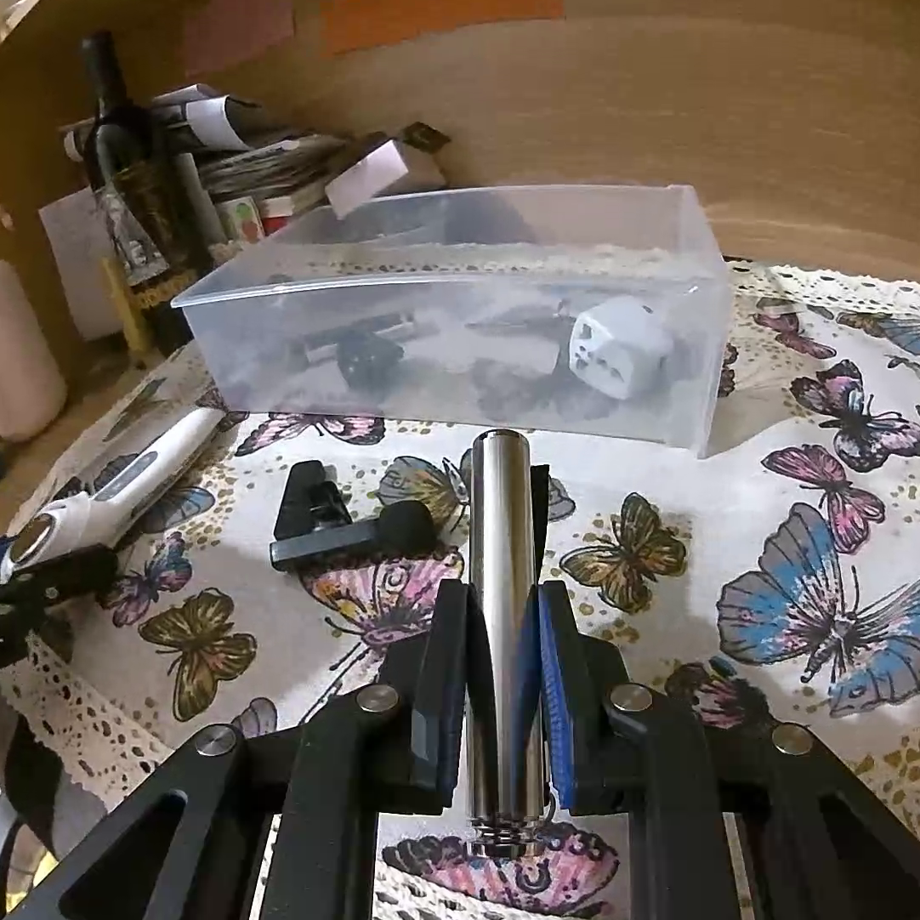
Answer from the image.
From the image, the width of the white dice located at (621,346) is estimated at 3.6 centimeters.
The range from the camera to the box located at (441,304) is 19.2 centimeters.
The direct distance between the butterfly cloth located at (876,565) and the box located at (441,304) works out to 18.9 centimeters.
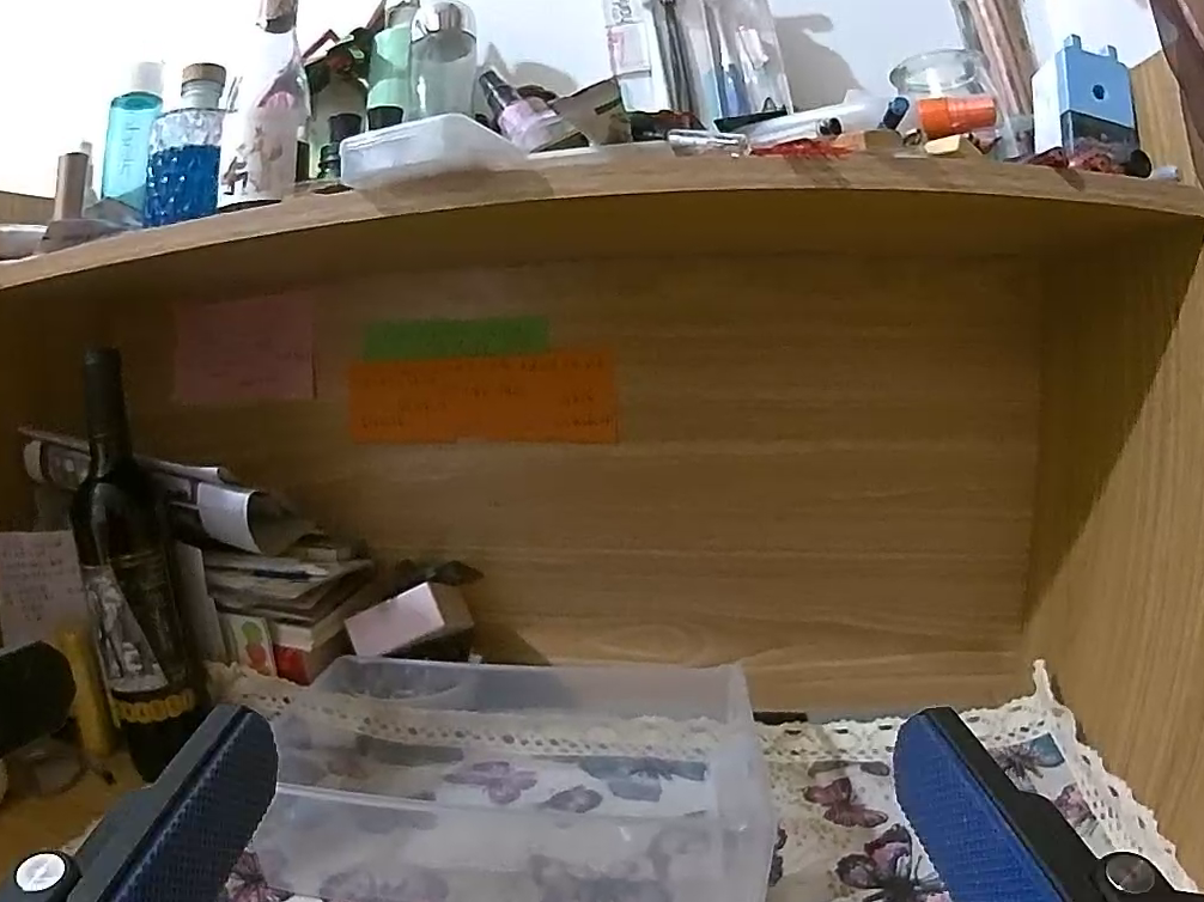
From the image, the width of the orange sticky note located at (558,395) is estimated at 6.1 centimeters.
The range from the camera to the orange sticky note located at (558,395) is 52.7 centimeters.
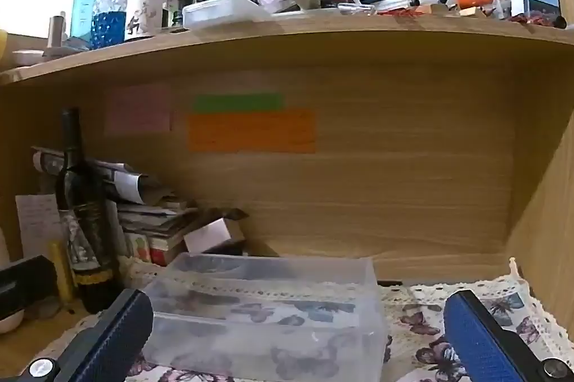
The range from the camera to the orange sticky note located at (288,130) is 52.3 centimeters.
